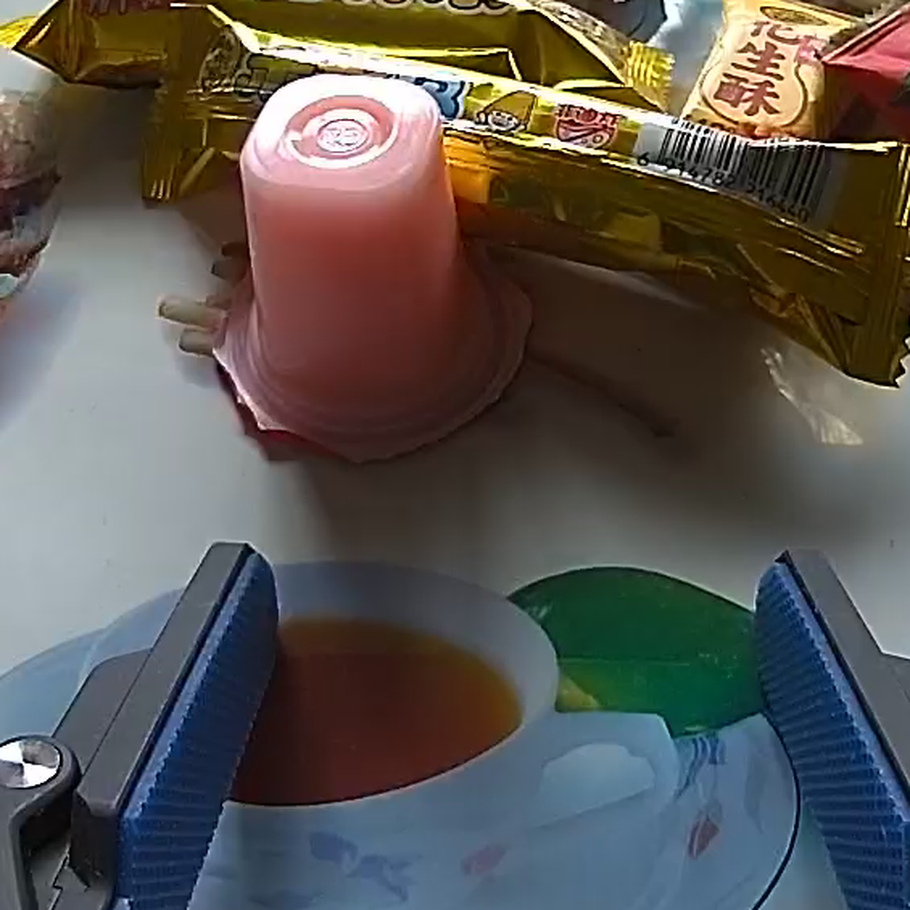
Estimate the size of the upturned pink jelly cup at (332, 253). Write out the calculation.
True size ≈ 5.3 cm
Opposite edges: (262, 106), (424, 447)
Apparent size = sqrt((424 - 262)^2 + (447 - 106)^2) = 378 px
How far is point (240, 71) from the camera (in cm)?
15.9
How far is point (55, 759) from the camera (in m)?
0.074
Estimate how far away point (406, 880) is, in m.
0.102
